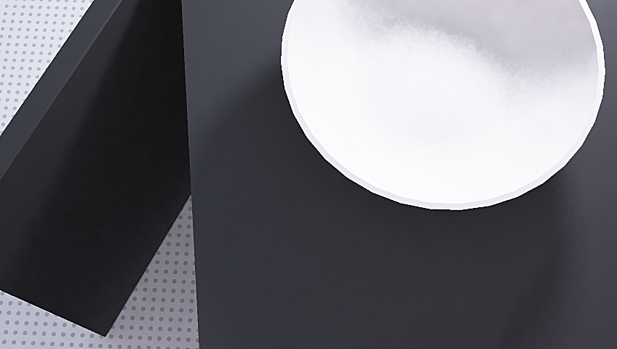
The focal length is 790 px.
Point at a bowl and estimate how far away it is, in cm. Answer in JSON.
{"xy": [444, 93], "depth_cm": 41.3}
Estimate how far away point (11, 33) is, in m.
0.791
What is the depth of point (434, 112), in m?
0.410
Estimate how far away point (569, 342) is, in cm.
37.7
